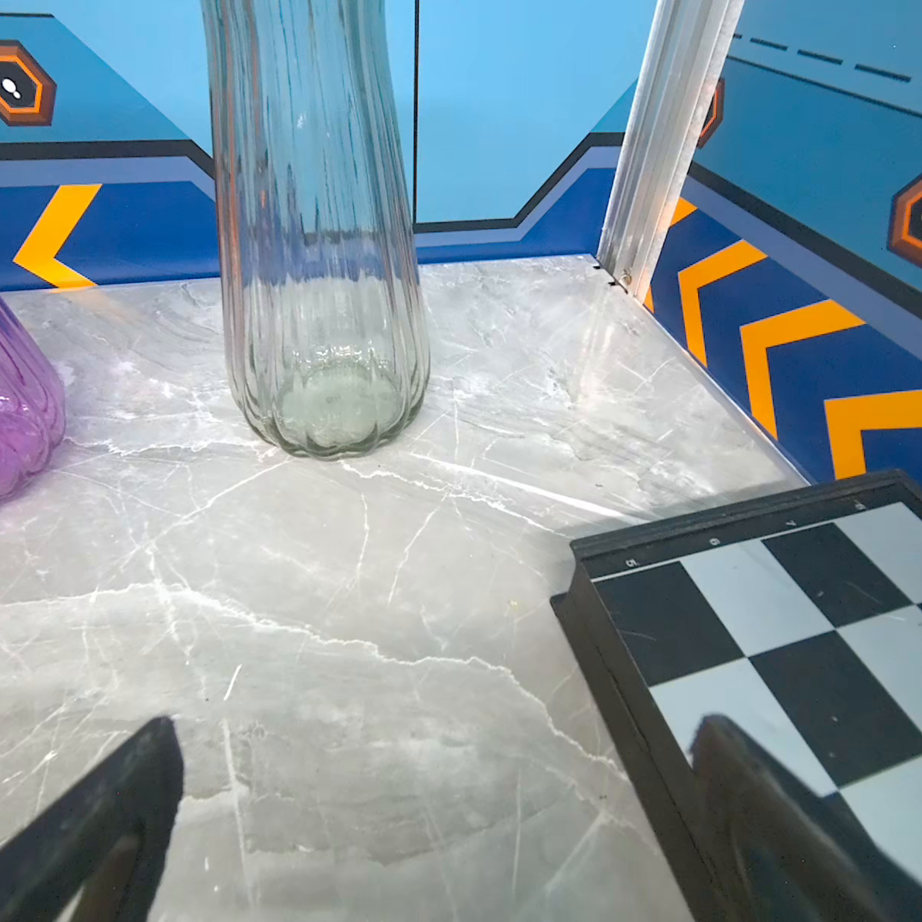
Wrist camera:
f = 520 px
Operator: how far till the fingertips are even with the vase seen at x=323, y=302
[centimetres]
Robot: roughly 16.6 cm
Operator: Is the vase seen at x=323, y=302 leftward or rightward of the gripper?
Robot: left
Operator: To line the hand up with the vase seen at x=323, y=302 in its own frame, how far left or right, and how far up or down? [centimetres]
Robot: left 4.6 cm, up 3.8 cm
